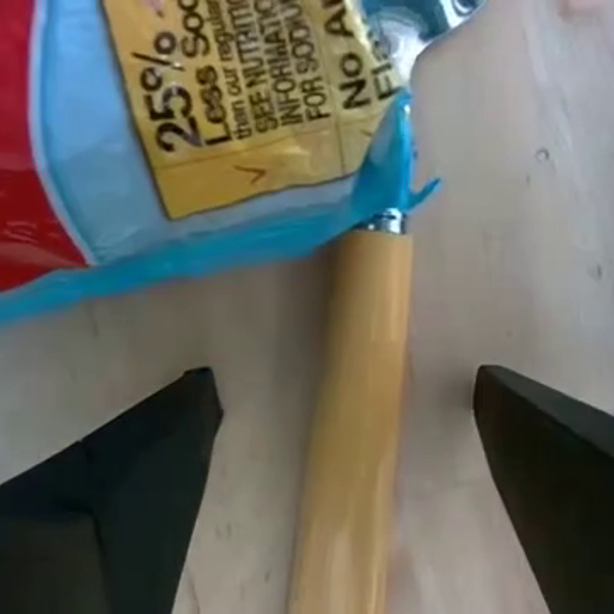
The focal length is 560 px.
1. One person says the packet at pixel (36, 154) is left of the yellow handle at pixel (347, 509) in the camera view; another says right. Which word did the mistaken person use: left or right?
Right.
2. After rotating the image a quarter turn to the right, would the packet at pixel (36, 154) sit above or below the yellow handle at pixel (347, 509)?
Above.
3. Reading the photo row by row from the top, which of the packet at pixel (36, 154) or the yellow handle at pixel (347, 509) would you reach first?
The packet.
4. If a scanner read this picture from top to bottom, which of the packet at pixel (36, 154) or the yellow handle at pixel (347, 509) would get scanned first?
The packet.
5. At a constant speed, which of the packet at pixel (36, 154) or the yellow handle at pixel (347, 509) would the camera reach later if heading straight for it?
The yellow handle.
